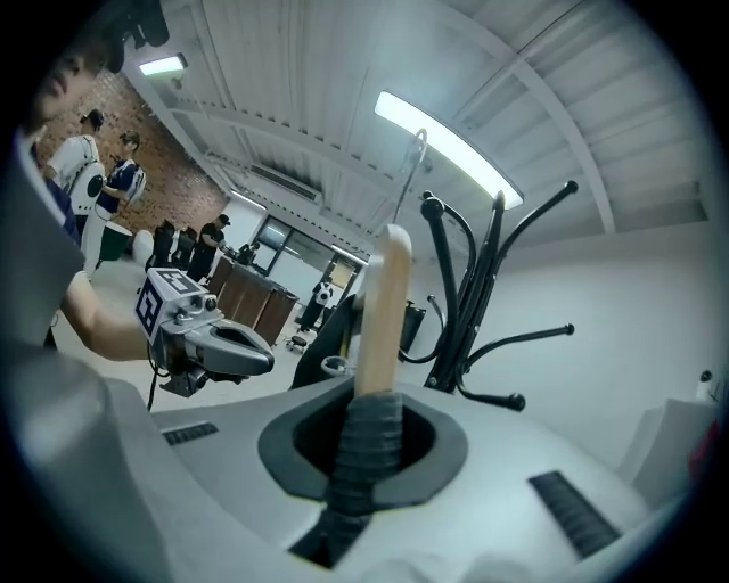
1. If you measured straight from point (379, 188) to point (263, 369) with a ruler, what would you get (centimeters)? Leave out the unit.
209.7
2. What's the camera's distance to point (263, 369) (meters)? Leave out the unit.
0.156
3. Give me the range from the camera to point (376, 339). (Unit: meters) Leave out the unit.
0.082
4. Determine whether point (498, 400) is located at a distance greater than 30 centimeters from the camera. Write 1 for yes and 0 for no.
0
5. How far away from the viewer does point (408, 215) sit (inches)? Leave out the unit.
92.6
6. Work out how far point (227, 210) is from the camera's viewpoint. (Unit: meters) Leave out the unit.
3.929
